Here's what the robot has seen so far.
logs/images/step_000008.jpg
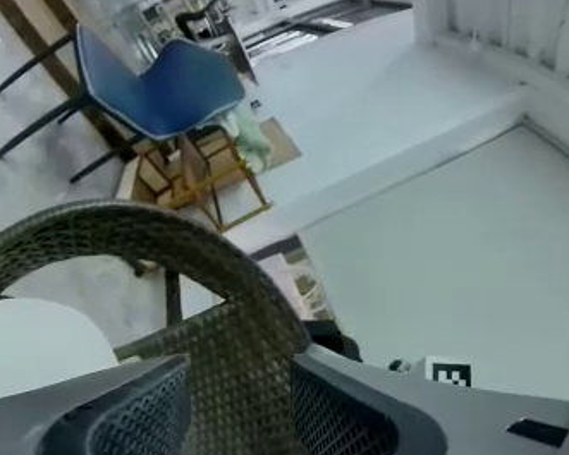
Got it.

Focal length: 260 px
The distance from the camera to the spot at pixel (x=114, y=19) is 131.6 centimetres.
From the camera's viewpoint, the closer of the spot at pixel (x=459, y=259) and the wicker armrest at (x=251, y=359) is the wicker armrest at (x=251, y=359).
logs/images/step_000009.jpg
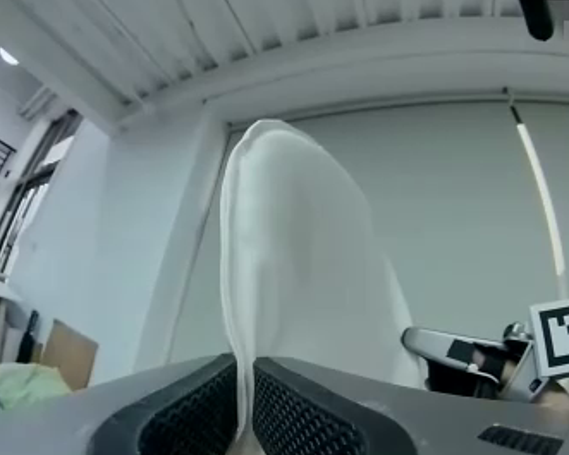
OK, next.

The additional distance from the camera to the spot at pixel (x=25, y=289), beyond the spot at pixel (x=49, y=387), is 87.7 centimetres.
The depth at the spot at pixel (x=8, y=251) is 284.0 centimetres.
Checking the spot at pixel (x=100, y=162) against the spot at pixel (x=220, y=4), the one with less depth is the spot at pixel (x=220, y=4).
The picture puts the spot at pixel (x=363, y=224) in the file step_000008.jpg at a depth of 136.8 centimetres.
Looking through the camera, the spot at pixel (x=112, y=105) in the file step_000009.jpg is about 181.5 centimetres away.
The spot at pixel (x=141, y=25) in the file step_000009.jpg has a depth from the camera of 123.6 centimetres.
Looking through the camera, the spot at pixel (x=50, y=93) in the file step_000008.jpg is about 82.1 centimetres away.
